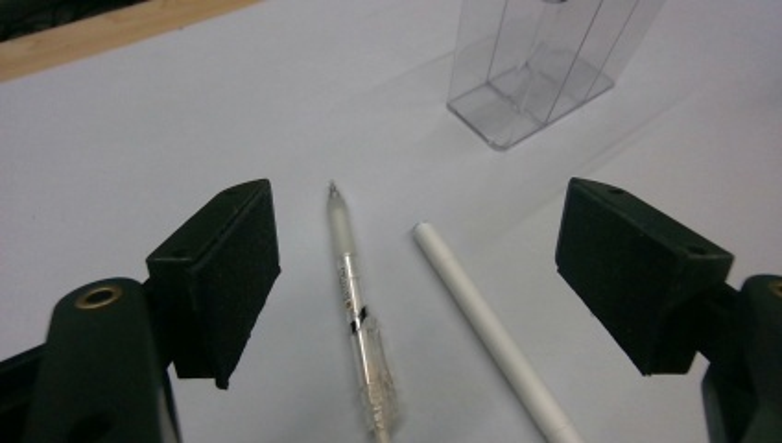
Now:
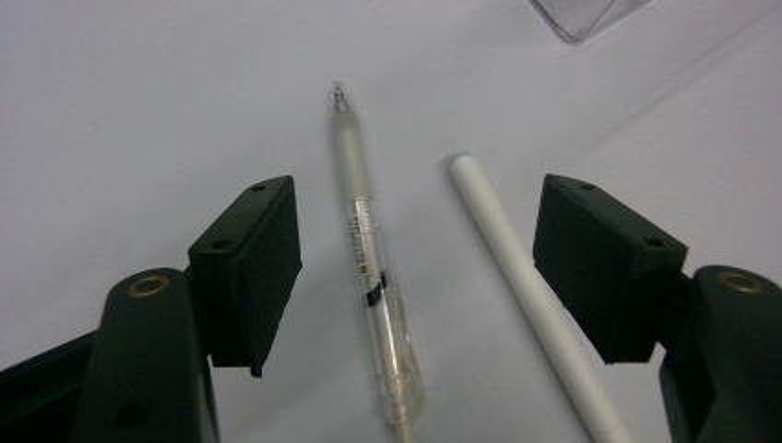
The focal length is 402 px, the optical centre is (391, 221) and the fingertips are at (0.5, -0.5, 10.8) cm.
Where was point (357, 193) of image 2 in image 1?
[345, 250]
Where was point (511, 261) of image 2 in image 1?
[468, 300]
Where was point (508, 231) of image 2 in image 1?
[462, 276]
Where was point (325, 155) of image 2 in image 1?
[322, 230]
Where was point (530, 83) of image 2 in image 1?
[472, 177]
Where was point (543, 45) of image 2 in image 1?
[479, 152]
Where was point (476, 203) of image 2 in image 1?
[435, 256]
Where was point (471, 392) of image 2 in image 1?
[442, 407]
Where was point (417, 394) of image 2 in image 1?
[395, 406]
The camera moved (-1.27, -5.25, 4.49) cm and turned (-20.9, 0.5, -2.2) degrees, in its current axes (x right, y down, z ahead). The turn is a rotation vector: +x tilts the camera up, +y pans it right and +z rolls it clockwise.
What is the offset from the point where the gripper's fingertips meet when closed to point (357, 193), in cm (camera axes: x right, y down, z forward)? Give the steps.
In image 1: (345, 250)
Lens distortion: small
Without the rotation = (345, 250) rotated by (20.9, -0.5, 2.2) degrees = (341, 98)
Disparity in y = 98 - 193 = -95 px
Pixels from centre = 98 - 221 = -123 px
Depth = (focal length · move down - pixels from centre · move ahead) / disparity = (402 · (-5.25) - (-123) · 4.49) / (-95) = (-2110.5 - (-552.27)) / (-95) = -1558.23 / (-95) = 16.4 cm
Right of the camera = (x - centre x) · depth / focal length = (357 - 391) · 16.4 / 402 = -1.4 cm
Down from the camera = (y - centre y) · depth / focal length = (193 - 221) · 16.4 / 402 = -1.1 cm
Offset = (right, down, depth) - fingertips = (-1.4, -1.1, 16.4) - (0.5, -0.5, 10.8) = (-1.9, -0.6, 5.6) cm
If I closed now, would that point be between the fingertips? no
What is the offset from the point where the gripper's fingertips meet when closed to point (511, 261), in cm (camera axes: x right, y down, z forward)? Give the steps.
In image 1: (468, 300)
Lens distortion: small
Without the rotation = (468, 300) rotated by (20.9, -0.5, 2.2) degrees = (464, 155)
Disparity in y = 155 - 261 = -106 px
Pixels from centre = 155 - 221 = -66 px
Depth = (focal length · move down - pixels from centre · move ahead) / disparity = (402 · (-5.25) - (-66) · 4.49) / (-106) = (-2110.5 - (-296.34)) / (-106) = -1814.16 / (-106) = 17.1 cm
Right of the camera = (x - centre x) · depth / focal length = (511 - 391) · 17.1 / 402 = 5.1 cm
Down from the camera = (y - centre y) · depth / focal length = (261 - 221) · 17.1 / 402 = 1.7 cm
Offset = (right, down, depth) - fingertips = (5.1, 1.7, 17.1) - (0.5, -0.5, 10.8) = (4.6, 2.2, 6.3) cm
If I closed now, would that point be between the fingertips? no
